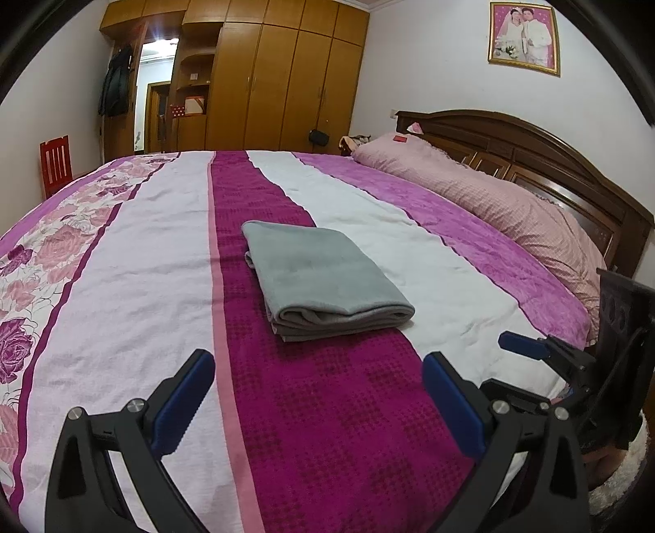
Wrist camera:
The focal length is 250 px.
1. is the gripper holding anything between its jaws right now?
No, the jaws are open and empty.
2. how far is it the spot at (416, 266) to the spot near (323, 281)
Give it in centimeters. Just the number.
21.0
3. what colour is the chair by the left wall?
Red
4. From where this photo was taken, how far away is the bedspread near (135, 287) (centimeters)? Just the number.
24.1
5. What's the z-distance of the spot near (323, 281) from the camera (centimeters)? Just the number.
26.2
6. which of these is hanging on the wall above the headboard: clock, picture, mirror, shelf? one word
Picture
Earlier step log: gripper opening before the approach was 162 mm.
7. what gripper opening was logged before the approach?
The logged gripper opening was 162 mm.
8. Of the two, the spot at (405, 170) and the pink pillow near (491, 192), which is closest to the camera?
pink pillow near (491, 192)
